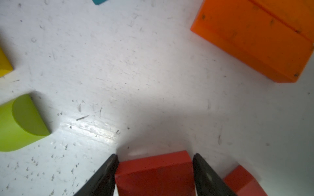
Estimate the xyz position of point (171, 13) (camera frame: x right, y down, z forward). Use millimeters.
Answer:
(12, -63, 88)

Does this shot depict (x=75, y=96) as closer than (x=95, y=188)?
No

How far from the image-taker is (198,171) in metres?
0.086

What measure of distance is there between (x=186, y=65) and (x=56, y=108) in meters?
0.113

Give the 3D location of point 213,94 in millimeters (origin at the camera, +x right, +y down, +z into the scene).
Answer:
(50, -2, 96)

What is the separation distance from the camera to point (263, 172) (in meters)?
0.107

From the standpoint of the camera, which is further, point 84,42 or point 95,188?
point 84,42

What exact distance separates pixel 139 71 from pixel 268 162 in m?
0.145

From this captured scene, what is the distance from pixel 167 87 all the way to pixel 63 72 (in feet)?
0.278

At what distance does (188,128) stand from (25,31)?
0.148 m

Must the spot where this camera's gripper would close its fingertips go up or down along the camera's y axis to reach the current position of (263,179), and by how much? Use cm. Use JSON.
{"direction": "down", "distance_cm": 2.4}

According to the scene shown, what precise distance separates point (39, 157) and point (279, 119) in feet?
0.710

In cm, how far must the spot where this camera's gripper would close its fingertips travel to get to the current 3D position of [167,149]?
1.2

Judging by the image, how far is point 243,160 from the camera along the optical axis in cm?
10.4

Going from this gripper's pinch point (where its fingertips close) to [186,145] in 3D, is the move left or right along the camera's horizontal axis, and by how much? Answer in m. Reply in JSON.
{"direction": "right", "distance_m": 0.027}

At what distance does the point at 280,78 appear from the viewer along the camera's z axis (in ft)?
0.289

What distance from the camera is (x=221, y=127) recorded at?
0.326 feet

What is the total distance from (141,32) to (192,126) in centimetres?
8.6

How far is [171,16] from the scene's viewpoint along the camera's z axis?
0.290 ft

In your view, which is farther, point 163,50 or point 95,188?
point 163,50

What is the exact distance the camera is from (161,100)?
94 millimetres

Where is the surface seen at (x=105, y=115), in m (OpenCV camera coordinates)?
(-0.043, 0.014, 0.094)

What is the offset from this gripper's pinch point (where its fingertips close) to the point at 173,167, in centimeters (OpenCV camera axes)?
(1.2, -0.1, -1.3)

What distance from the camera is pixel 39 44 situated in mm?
85

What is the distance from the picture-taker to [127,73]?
0.091 metres
